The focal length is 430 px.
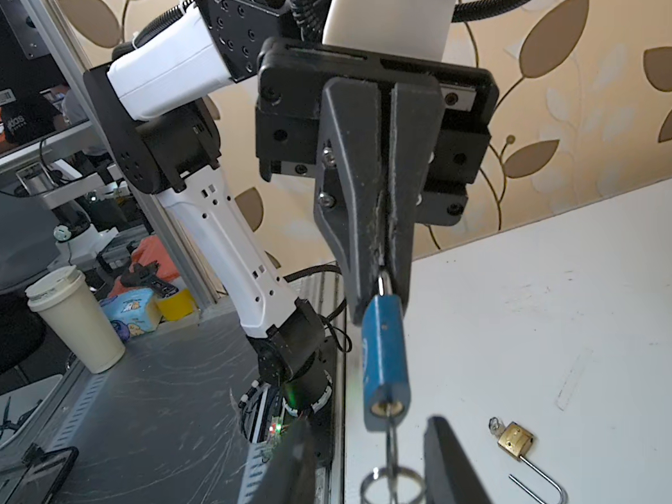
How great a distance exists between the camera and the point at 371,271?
132mm

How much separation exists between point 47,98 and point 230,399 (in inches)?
25.58

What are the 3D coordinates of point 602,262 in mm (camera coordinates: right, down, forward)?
(405, 13, 630)

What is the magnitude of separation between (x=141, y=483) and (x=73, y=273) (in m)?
0.376

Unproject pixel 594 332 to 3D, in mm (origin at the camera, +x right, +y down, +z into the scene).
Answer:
(334, 95, 545)

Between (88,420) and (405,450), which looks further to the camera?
(88,420)

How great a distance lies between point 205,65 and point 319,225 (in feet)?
0.617

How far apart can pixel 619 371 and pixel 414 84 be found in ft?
1.593

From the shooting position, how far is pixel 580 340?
0.545m

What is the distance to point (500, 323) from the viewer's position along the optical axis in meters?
0.617

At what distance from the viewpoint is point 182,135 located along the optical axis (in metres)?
0.452

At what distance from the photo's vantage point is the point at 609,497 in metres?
0.411

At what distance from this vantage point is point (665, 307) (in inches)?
20.94

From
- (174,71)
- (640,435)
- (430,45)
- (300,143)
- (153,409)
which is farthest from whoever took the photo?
(153,409)

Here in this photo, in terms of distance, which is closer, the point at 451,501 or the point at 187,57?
the point at 451,501

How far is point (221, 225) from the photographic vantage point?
0.489m

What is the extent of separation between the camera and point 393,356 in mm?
110

